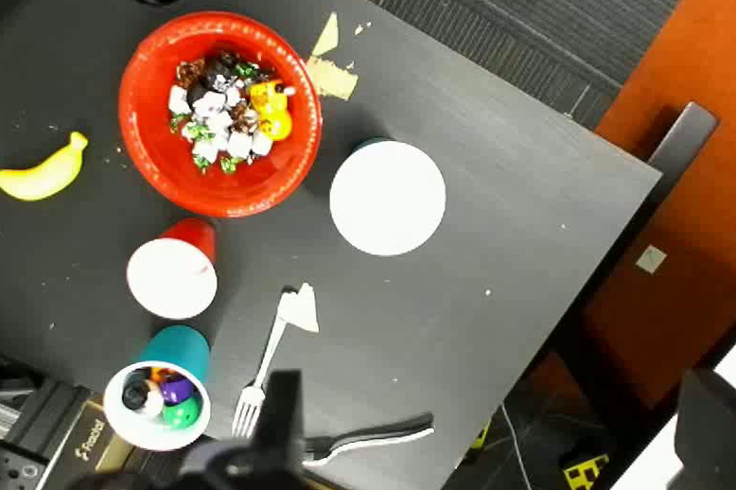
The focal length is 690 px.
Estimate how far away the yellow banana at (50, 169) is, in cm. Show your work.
True size ~ 8.5 cm
Edge pixels: (5, 193), (82, 153)
Size in the image = sqrt((82 - 5)**2 + (193 - 153)**2) = 87 px
Distance = focal length * true size / size in the image = 690 * 8.5 / 87 = 67.4 cm
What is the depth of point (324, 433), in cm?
82.4
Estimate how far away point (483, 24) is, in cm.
139.5
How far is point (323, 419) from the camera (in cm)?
81.7
